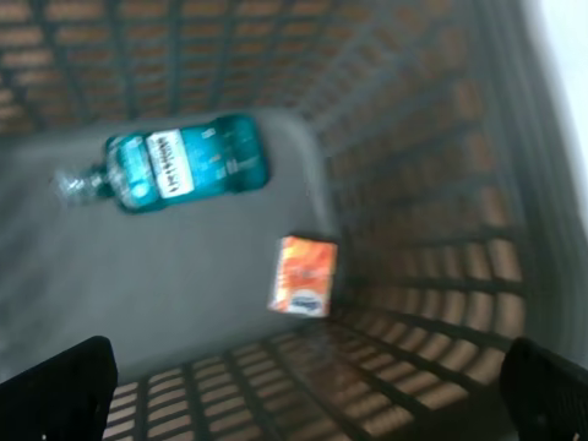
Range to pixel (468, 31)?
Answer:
It's about 22.8 cm away.
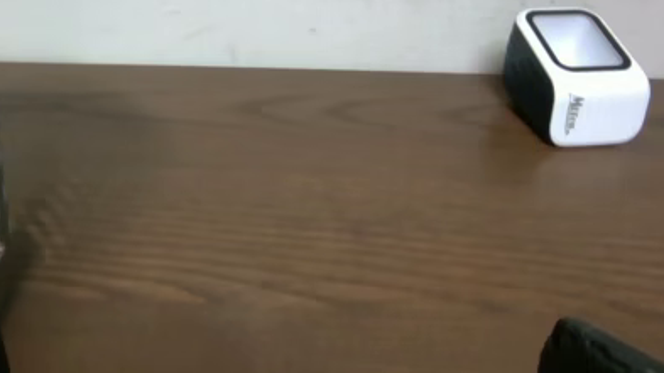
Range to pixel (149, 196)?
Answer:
It's about 39.8 cm away.
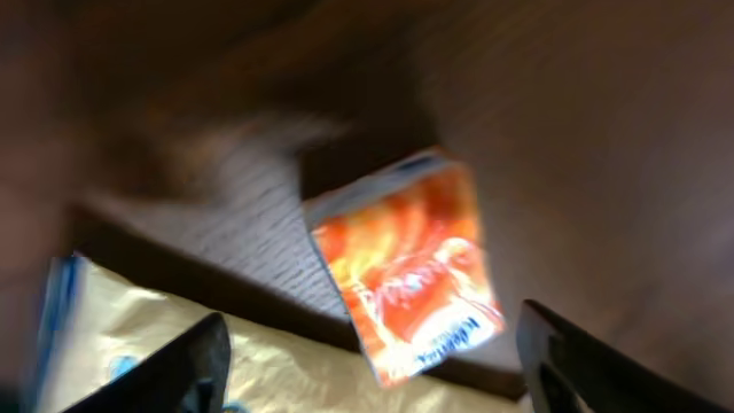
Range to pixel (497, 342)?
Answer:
It's about 17.6 cm away.
